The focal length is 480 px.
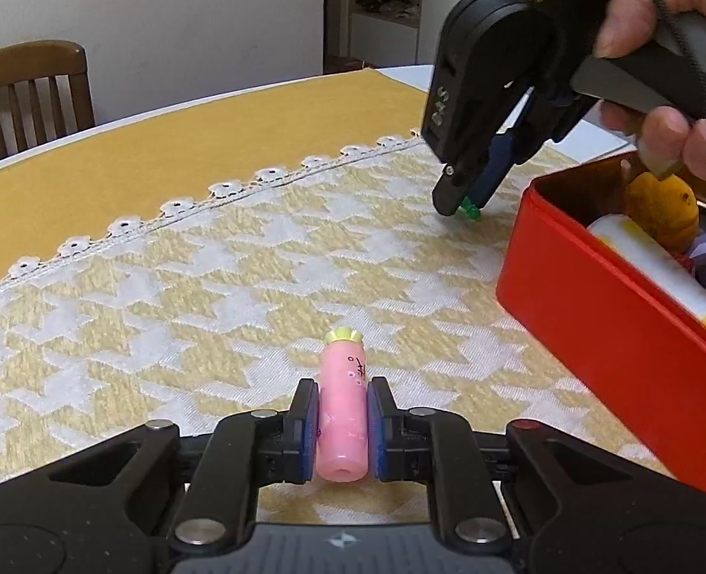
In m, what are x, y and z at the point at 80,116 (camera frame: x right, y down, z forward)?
(-0.515, -0.322, 0.760)

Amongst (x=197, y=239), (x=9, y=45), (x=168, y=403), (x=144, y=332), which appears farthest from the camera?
(x=9, y=45)

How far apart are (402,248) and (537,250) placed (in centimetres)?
8.4

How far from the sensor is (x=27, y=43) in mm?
666

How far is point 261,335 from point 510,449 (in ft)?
0.463

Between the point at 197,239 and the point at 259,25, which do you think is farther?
the point at 259,25

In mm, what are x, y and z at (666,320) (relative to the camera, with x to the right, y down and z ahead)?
(115, 13, 149)

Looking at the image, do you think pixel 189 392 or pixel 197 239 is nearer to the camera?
pixel 189 392

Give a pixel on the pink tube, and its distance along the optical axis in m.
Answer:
[342, 415], 0.134 m

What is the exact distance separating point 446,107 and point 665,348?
4.99 inches

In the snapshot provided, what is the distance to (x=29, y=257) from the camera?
0.796 ft

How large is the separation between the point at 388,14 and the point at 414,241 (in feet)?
9.112

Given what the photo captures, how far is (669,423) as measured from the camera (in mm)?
157

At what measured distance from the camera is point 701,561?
43mm

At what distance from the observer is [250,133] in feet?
1.207

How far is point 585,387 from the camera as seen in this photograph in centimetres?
19.6

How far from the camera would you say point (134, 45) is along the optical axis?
0.901 m

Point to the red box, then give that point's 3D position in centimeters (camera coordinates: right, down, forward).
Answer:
(633, 335), at (11.0, 1.9, 16.4)

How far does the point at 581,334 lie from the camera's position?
0.191 metres
